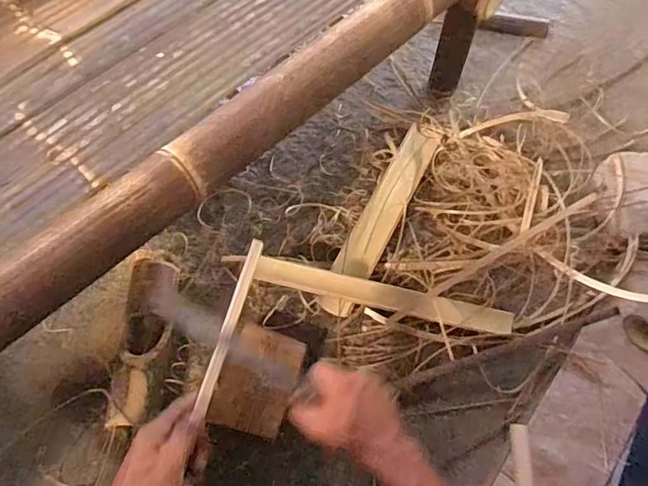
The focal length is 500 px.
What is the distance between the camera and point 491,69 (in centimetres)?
118.2

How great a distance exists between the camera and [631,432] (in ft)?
2.490

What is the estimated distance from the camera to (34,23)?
0.730 metres

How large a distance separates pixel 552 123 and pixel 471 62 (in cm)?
28.3

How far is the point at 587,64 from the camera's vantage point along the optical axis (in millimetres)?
1192

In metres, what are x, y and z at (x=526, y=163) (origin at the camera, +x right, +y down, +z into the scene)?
(0.398, -0.157, 0.984)

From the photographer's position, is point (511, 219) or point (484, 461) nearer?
point (484, 461)

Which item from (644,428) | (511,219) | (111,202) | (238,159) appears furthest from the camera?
(511,219)

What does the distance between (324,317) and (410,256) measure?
0.194 m

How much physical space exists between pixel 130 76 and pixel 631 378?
2.892 feet

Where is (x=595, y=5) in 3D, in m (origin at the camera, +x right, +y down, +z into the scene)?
(0.703, -0.615, 1.298)

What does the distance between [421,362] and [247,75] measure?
0.524 metres

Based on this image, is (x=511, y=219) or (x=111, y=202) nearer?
(x=111, y=202)

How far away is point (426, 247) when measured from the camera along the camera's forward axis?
92.9 centimetres

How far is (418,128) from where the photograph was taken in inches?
41.63

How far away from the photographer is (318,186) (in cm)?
102.0

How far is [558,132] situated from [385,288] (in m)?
0.506

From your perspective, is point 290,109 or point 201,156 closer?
point 201,156

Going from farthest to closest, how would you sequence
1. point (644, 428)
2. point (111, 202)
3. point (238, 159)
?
point (644, 428), point (238, 159), point (111, 202)

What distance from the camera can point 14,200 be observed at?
0.598 meters

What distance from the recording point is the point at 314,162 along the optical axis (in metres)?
1.052

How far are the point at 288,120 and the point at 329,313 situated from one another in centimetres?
34.7

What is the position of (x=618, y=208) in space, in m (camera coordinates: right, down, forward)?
(0.542, -0.062, 0.922)
